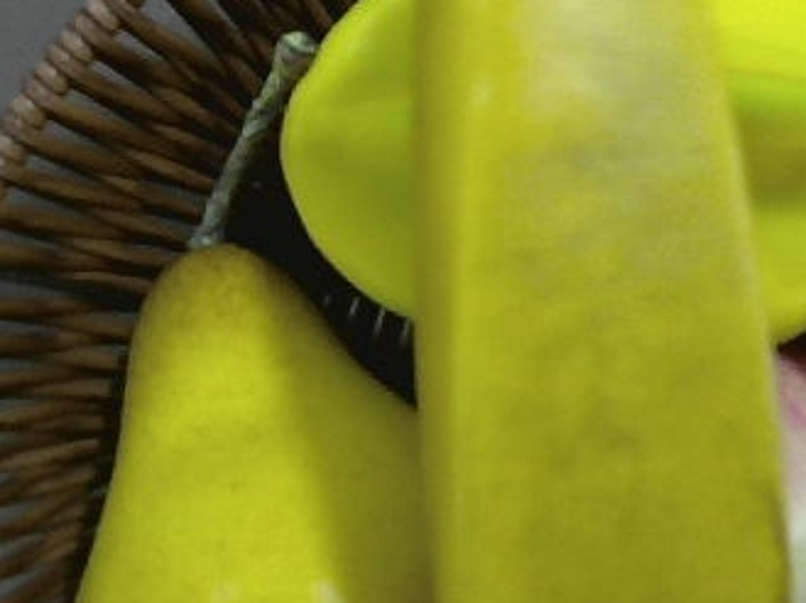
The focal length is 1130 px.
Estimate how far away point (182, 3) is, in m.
0.185
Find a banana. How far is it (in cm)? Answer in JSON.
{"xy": [591, 346], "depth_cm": 12.4}
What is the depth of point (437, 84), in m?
0.134
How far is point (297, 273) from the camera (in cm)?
19.7
